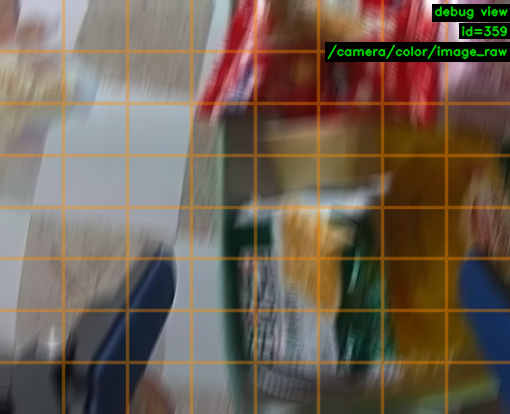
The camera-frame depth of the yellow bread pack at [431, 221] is 15 centimeters.
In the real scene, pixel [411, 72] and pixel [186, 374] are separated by 14 centimeters, point to point.
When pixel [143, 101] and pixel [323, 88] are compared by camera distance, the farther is pixel [143, 101].
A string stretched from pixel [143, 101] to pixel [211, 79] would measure 4 centimeters.
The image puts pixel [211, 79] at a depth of 16 centimeters.
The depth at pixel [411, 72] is 13 centimeters.
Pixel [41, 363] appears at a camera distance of 7 centimeters.
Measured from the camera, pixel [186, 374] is 17 centimeters away.
